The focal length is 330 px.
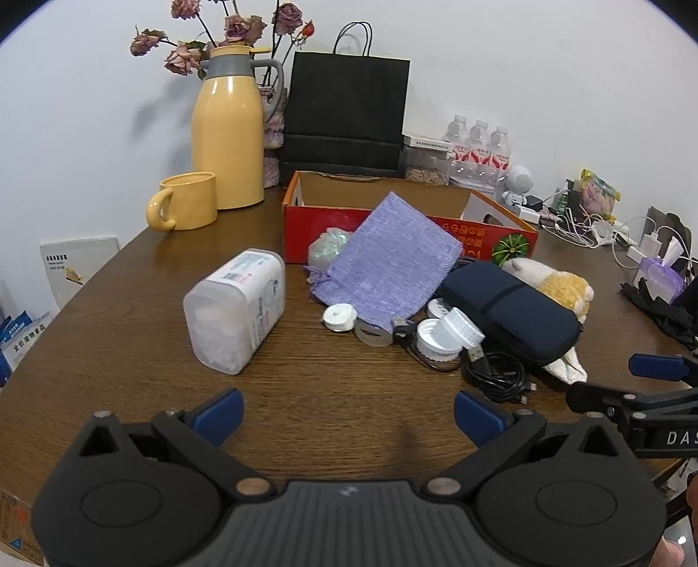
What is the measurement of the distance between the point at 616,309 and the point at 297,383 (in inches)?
18.90

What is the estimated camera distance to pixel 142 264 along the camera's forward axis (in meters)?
0.354

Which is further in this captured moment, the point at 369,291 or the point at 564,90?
the point at 564,90

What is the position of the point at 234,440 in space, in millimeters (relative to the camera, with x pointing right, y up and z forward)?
(-71, -78, 180)

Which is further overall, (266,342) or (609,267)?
(609,267)

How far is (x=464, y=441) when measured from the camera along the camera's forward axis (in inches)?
7.64

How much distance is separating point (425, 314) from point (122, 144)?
0.920m

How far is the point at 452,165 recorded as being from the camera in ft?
2.354

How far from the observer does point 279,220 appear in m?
0.505

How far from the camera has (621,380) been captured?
0.247 metres

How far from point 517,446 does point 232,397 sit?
0.108m

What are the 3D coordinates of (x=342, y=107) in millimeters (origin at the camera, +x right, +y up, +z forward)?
(-15, 442, 588)

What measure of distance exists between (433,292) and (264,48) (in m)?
0.518

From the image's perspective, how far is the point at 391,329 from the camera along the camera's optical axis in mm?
276

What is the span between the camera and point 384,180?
535mm

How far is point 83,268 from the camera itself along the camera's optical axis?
0.834 m

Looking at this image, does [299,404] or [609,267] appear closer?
[299,404]

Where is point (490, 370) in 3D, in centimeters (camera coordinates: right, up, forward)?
(10.8, -4.3, 23.0)

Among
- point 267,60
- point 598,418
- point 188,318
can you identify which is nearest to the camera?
point 598,418

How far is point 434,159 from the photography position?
64.8cm

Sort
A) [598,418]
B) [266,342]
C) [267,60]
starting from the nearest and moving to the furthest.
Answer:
[598,418] → [266,342] → [267,60]

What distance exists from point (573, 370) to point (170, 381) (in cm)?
33.0

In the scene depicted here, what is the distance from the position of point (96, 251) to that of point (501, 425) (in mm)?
1157
